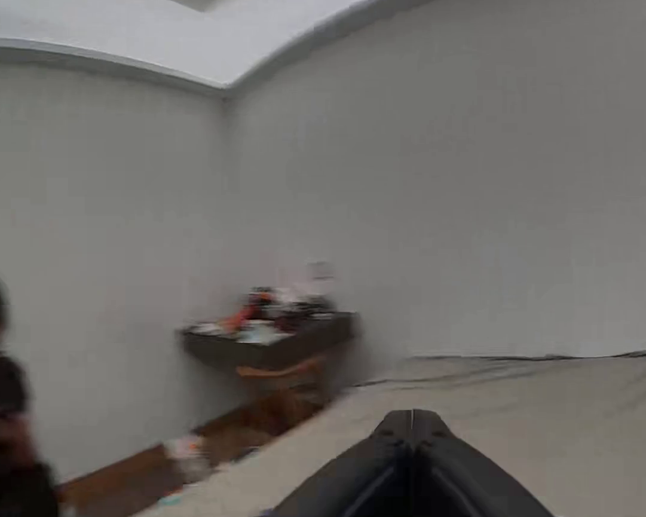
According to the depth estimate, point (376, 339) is 183 centimeters from the camera.
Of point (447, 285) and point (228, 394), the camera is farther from point (228, 394).
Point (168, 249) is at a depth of 205 centimeters.
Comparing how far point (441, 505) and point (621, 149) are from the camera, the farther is point (621, 149).
